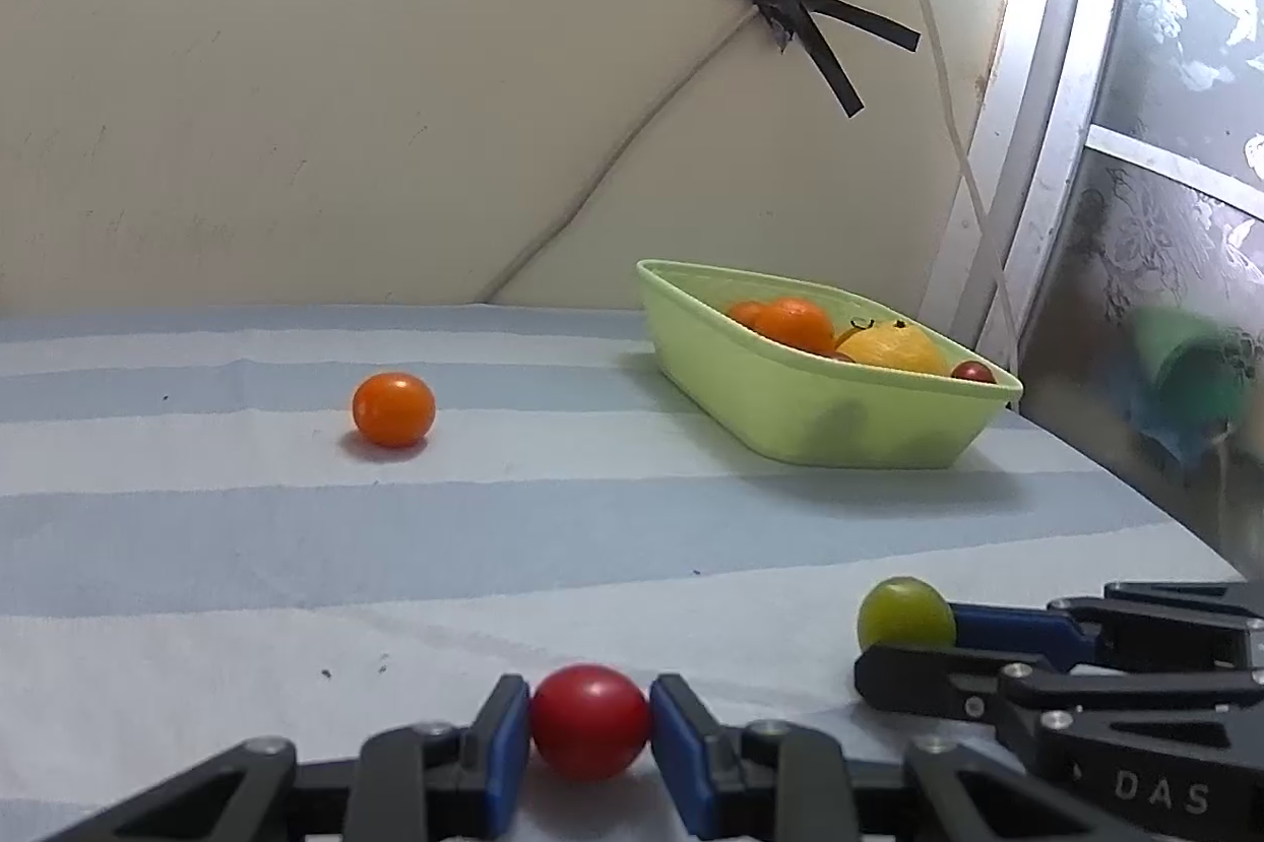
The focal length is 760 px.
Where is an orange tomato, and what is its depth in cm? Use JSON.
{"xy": [392, 408], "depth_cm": 26.6}
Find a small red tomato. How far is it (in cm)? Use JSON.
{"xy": [590, 715], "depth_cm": 14.5}
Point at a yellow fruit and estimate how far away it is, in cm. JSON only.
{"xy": [900, 343], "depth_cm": 34.3}
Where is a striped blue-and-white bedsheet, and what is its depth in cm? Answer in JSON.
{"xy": [65, 559], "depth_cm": 18.3}
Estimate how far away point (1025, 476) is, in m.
0.391
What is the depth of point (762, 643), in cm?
21.9
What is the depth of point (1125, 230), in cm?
51.8
